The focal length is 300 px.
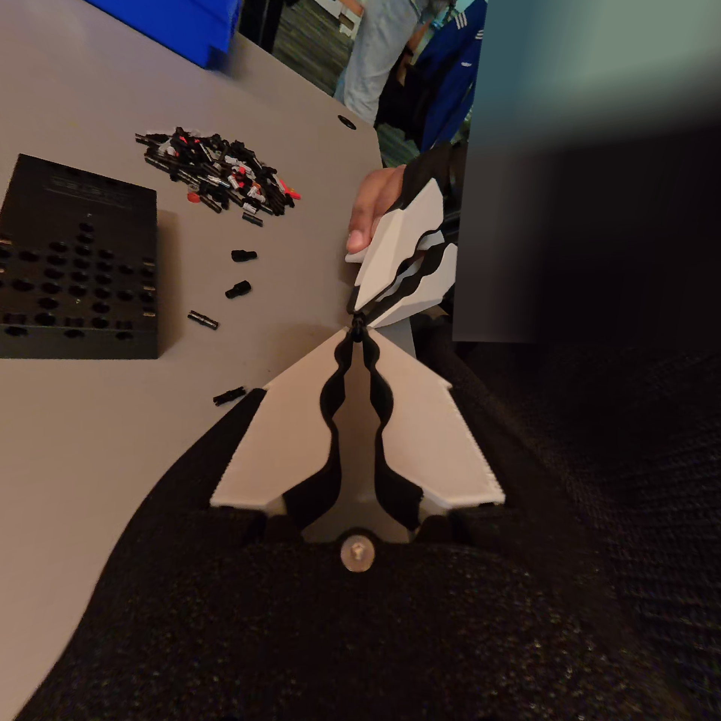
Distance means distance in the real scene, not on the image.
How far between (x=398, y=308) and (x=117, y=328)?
13.5 cm

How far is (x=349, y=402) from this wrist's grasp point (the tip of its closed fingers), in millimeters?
67

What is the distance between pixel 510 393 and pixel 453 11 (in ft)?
7.598

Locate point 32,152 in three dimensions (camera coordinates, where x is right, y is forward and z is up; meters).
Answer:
(-0.196, 0.181, 0.124)

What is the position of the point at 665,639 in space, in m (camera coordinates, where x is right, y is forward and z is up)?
(0.121, 0.119, -0.110)

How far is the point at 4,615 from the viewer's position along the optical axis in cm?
9.3

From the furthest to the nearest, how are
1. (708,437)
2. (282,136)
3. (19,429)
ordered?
(282,136), (708,437), (19,429)

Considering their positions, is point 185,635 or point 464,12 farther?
point 464,12

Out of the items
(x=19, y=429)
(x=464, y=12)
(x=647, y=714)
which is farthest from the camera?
(x=464, y=12)

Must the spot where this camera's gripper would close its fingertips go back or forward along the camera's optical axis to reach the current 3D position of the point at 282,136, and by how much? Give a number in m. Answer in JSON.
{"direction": "forward", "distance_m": 0.206}

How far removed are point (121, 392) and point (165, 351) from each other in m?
0.029

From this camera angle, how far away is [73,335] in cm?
12.7

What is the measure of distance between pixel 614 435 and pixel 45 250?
295mm

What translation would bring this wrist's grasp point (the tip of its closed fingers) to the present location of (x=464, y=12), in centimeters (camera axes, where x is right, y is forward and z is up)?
(55.9, 147.6, 186.1)

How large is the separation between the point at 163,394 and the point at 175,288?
0.070 metres

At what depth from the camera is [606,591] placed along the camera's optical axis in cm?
5.1

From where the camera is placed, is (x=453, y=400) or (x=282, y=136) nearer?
(x=453, y=400)

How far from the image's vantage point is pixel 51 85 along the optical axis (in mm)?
217

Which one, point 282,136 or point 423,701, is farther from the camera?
point 282,136

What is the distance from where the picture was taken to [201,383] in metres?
0.161

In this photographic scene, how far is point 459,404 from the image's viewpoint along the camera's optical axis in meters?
0.089

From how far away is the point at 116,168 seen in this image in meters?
0.207

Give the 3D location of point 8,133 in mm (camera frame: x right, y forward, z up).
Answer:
(-209, 179, 135)

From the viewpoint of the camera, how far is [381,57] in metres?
1.369

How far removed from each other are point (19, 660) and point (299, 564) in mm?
114

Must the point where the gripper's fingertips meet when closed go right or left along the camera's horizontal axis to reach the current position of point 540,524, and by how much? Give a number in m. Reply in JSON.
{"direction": "right", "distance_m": 0.036}

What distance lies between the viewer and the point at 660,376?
16.3cm
